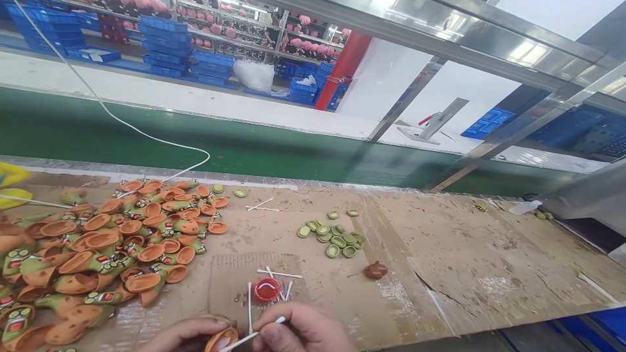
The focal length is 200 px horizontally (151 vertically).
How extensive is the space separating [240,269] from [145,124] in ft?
2.123

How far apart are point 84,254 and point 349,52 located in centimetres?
195.6

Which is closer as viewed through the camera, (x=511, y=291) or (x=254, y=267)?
(x=254, y=267)

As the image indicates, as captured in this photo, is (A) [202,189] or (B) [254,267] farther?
(A) [202,189]

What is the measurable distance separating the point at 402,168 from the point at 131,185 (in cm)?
144.3

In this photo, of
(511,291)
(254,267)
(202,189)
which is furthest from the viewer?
(511,291)

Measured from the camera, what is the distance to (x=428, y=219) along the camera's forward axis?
2.053 feet

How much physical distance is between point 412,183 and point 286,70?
4.756m

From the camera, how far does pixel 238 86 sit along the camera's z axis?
3124 mm

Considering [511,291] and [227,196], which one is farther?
[511,291]

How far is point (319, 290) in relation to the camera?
13.61 inches

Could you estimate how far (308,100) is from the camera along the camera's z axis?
339.6 cm

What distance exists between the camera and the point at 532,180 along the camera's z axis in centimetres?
164.6

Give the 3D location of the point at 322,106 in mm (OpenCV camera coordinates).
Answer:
(77, -892, 2000)

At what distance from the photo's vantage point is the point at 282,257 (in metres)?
0.368

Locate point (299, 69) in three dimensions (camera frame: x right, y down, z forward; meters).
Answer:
(-0.367, -3.463, 5.028)

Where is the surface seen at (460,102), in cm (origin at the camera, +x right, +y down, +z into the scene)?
(74.6, -50.5, 116.7)

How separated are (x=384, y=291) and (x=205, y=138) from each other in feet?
2.267

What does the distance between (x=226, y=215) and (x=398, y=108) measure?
87.0 centimetres

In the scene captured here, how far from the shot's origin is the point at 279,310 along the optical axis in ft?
0.615

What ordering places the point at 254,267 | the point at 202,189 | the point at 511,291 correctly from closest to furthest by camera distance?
the point at 254,267, the point at 202,189, the point at 511,291

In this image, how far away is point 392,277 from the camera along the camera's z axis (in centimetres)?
42.0

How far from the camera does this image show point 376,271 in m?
0.391
